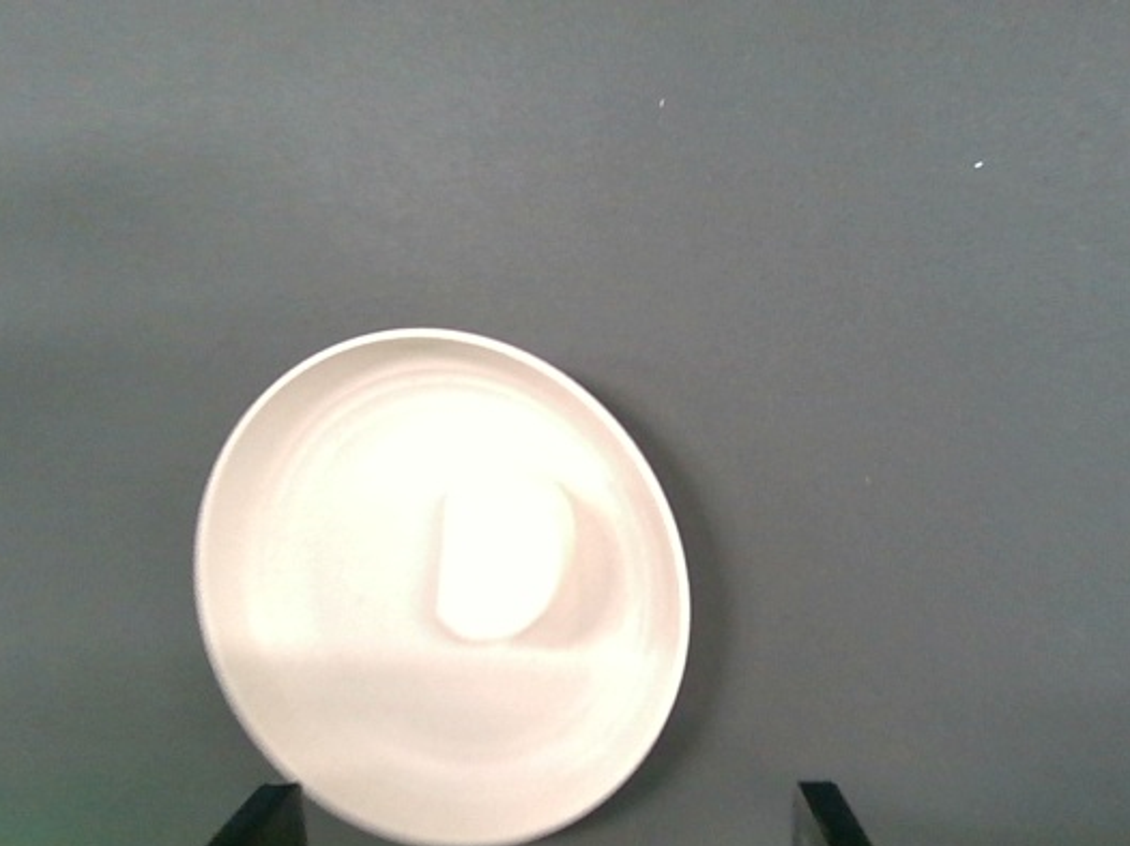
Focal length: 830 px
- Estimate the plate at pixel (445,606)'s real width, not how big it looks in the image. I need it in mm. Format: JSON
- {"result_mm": 194}
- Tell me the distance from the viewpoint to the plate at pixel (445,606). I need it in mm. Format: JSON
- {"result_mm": 288}
